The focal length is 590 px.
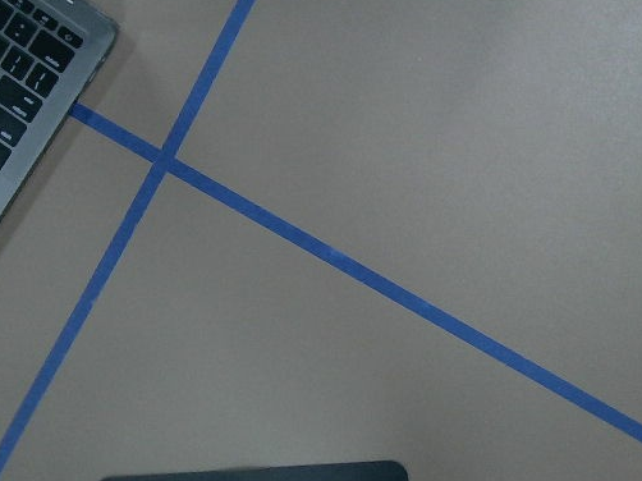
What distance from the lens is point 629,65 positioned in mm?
358

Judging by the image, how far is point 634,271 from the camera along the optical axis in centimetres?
36.3

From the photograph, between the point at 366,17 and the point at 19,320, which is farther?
the point at 19,320

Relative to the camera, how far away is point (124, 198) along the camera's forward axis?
1.273 feet

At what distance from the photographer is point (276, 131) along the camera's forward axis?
14.88 inches

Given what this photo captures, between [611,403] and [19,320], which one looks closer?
[611,403]

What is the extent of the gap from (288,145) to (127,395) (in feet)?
0.644

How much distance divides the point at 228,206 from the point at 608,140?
0.793 feet

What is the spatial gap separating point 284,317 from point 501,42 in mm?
220

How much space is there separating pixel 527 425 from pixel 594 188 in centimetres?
15.6

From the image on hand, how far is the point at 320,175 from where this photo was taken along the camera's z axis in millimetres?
377

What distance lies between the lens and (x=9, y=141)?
1.262ft

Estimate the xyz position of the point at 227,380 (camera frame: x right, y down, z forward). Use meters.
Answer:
(-0.061, 0.092, 0.387)

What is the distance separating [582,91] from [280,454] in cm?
30.0

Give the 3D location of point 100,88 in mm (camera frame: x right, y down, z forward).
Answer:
(-141, -97, 387)

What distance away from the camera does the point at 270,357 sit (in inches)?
15.11

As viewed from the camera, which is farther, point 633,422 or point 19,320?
point 19,320

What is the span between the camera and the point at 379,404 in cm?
37.9

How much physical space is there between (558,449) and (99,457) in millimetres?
302

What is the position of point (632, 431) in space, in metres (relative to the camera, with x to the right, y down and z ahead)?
(0.199, 0.122, 0.367)

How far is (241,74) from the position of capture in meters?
0.378
